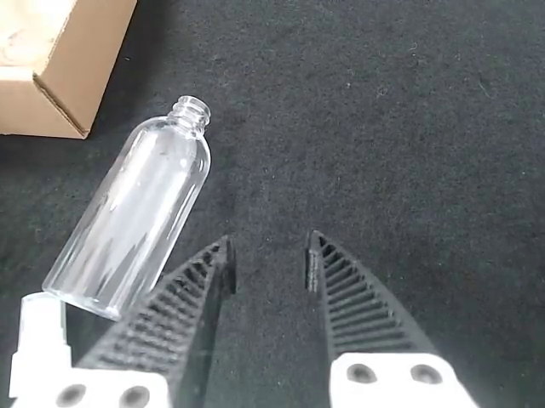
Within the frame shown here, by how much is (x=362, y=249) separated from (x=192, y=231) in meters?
0.08

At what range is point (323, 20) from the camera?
9.39 inches

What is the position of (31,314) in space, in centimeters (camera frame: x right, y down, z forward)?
(-10.6, 5.1, 17.3)

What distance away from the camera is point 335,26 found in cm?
23.6

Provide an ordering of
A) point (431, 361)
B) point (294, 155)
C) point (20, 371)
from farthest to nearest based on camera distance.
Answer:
point (294, 155), point (20, 371), point (431, 361)

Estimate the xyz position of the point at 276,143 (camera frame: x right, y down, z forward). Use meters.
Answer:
(0.005, -0.030, 0.208)

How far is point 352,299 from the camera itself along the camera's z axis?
0.11m

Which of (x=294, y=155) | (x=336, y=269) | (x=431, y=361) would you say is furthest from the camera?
(x=294, y=155)

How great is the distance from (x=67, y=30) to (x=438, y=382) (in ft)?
0.70

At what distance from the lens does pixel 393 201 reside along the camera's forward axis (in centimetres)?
18.9

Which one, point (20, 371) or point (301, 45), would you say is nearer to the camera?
point (20, 371)

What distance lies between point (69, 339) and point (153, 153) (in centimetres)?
9.5

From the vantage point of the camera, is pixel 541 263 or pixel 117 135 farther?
pixel 117 135

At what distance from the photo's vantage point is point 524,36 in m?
0.22

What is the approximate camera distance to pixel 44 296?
179 mm

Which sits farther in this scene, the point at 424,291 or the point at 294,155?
the point at 294,155

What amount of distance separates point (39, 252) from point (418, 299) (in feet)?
0.61

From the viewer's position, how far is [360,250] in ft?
0.60

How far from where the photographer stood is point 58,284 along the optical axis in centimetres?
15.0

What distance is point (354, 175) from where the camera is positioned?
0.20 metres

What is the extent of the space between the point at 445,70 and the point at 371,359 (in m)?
0.18

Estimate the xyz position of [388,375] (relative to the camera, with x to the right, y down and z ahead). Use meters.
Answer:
(0.026, 0.037, 0.082)

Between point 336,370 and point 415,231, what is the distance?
0.12 m
